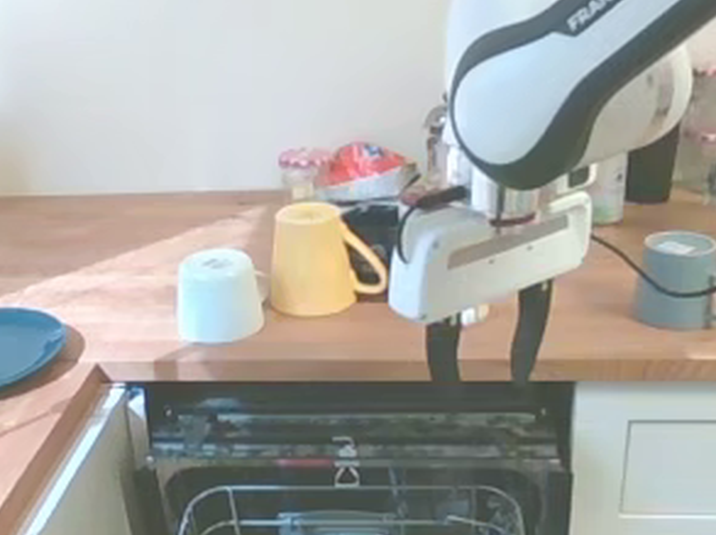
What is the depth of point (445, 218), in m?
0.738
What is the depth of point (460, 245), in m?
0.743
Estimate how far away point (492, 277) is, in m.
0.771
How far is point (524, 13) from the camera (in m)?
0.676
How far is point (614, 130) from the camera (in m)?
0.610
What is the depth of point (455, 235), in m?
0.733
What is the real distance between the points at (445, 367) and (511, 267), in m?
0.096
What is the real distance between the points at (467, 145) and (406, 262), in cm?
13.7
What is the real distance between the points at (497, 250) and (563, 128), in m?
0.206
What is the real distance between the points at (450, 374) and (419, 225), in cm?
13.5
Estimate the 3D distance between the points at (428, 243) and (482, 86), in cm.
15.4
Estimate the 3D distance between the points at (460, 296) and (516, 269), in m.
0.062
